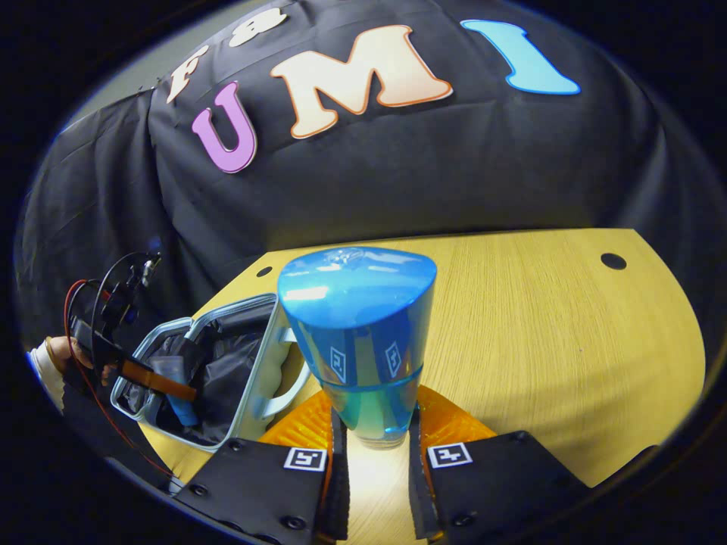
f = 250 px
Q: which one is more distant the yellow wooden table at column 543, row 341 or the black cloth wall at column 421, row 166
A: the black cloth wall
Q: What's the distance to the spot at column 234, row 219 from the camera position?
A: 0.759 m
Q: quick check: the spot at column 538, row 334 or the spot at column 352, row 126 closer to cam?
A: the spot at column 538, row 334
